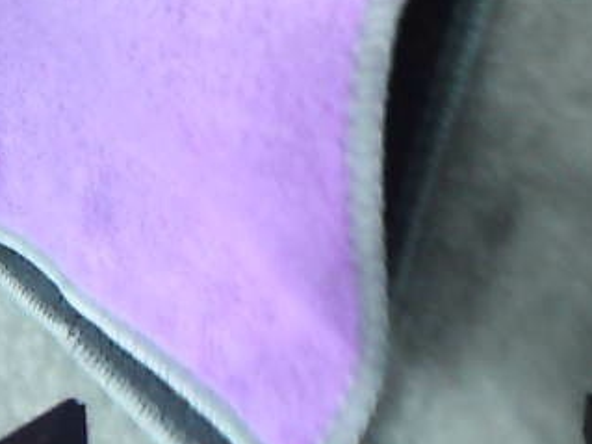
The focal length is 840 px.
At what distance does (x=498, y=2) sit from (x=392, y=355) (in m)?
0.065

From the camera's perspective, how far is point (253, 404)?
16.7 centimetres

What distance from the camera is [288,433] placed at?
0.517ft

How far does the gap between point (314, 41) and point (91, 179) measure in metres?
0.092

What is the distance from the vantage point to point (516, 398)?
0.444 feet

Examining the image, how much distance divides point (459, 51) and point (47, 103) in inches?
4.51

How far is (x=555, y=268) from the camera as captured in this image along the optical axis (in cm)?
12.9

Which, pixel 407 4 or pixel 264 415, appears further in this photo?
pixel 264 415

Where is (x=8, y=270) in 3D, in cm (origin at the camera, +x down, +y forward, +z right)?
(1.4, 24.9, -8.4)

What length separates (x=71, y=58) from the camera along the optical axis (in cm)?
19.2

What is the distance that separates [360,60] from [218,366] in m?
0.080

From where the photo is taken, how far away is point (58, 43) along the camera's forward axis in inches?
7.66

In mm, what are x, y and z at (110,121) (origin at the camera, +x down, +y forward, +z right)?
(-22, 188, -41)

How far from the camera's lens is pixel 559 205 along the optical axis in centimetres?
12.8

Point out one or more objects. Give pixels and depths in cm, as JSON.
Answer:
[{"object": "cloth", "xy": [134, 134], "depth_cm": 18.1}]

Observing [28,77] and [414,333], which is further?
[28,77]

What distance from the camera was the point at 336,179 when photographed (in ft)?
0.440

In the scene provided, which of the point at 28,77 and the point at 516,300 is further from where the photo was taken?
the point at 28,77
